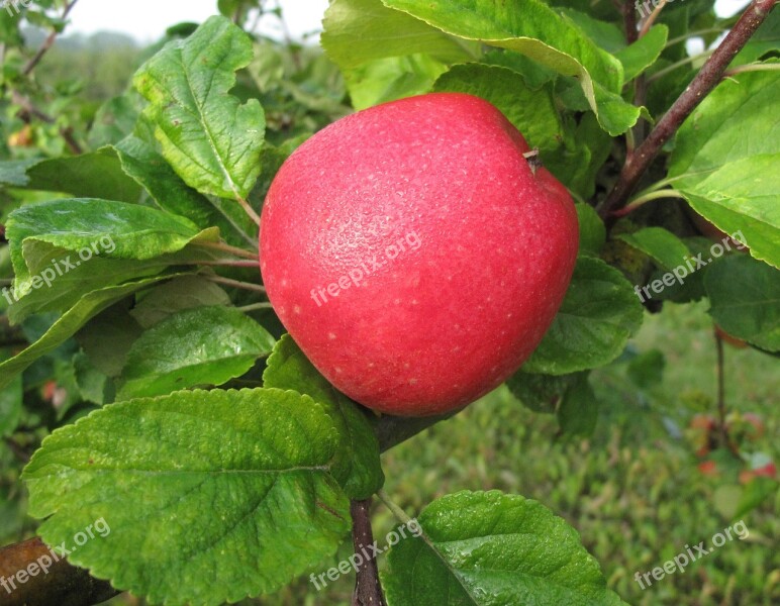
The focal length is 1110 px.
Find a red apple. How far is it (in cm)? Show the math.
Pixel: (417, 250)
Opposite edges: (375, 408), (460, 96)
Size in the image = √((460 − 375)² + (408 − 96)²) = 323 px
Physical size ≈ 7.5 cm
Depth = focal length × physical size / size in the image = 1110 × 7.5 / 323 = 25.8 cm
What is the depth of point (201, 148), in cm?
29.1
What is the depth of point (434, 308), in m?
0.252
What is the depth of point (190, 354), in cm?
27.8
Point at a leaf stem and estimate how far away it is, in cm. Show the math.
Pixel: (646, 200)
Opposite edges: (611, 215), (677, 191)
Size in the image = √((677 − 611)² + (215 − 191)²) = 70 px
Physical size ≈ 1.9 cm
Depth = focal length × physical size / size in the image = 1110 × 1.9 / 70 = 30.1 cm
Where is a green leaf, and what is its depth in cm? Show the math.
Pixel: (493, 558)
Opposite edges: (390, 551), (598, 566)
Size in the image = √((598 − 390)² + (566 − 551)²) = 209 px
Physical size ≈ 4.9 cm
Depth = focal length × physical size / size in the image = 1110 × 4.9 / 209 = 26.0 cm
